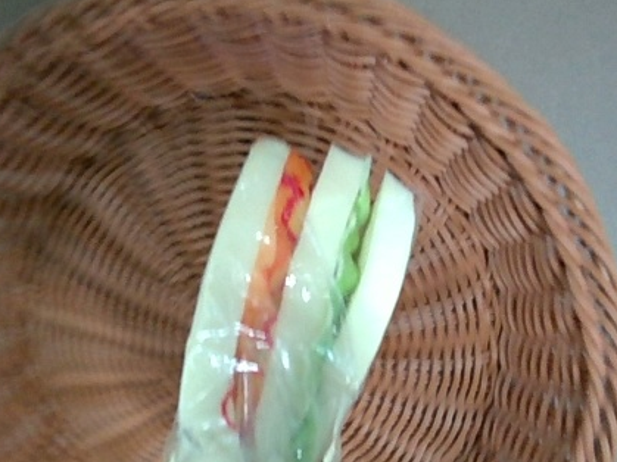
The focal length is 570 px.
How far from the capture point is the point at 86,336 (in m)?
0.265

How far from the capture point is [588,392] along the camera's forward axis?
19.0 cm

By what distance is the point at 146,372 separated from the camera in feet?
0.868

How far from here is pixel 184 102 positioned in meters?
0.234

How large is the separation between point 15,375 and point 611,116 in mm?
285

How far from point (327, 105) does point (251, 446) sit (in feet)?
0.472

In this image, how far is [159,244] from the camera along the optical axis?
25.2 centimetres

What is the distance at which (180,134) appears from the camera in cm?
24.0

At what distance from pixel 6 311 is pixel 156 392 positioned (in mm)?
76

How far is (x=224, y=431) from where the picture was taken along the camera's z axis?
4.75 inches

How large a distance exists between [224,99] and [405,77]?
0.078 m

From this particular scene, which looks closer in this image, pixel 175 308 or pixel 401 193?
pixel 401 193

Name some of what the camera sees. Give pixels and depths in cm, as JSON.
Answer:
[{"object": "sandwich", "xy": [289, 320], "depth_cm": 13.3}, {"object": "basket", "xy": [39, 289], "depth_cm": 26.3}]

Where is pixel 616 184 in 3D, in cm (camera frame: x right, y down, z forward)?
(12.7, -1.9, 23.1)

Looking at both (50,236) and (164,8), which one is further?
(50,236)

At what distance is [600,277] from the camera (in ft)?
0.605

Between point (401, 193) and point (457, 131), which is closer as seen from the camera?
point (401, 193)

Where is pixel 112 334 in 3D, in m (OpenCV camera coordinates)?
(-0.089, 0.048, 0.263)
